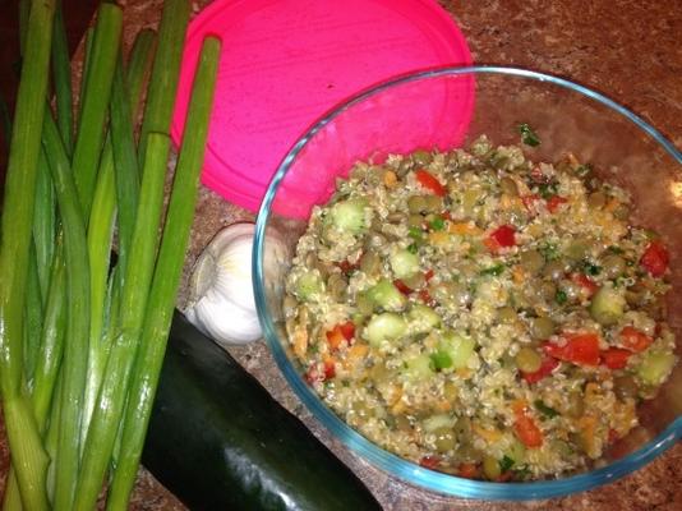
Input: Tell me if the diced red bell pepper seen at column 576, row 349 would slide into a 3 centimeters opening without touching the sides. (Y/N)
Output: Y
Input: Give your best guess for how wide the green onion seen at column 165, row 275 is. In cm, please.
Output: 0.9
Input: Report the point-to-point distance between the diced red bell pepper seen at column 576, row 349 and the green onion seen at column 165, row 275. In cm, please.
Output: 18.1
